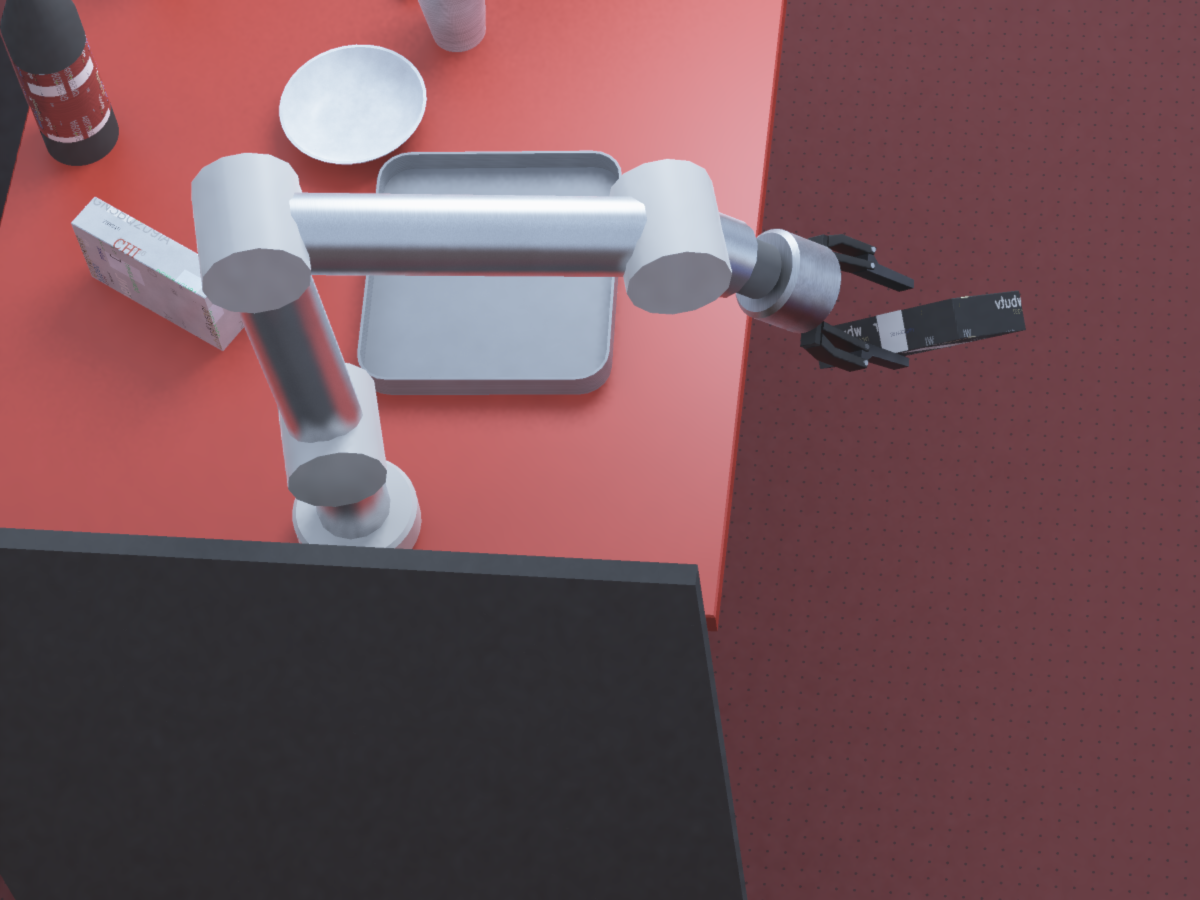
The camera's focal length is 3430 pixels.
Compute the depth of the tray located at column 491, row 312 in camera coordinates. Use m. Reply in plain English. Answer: Somewhere near 3.31 meters.
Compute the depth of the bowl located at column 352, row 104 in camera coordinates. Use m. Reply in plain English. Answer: Somewhere near 3.46 meters.
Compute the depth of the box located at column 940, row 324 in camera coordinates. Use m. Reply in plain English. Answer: Somewhere near 2.99 meters.
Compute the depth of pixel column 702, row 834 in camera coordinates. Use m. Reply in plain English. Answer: Somewhere near 3.28 meters.
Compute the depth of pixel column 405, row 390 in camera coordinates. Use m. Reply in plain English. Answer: Somewhere near 3.27 meters.
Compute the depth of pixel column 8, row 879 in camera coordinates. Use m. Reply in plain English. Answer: Somewhere near 3.57 meters.
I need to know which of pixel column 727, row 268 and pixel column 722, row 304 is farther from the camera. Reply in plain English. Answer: Pixel column 722, row 304 is the farther one.
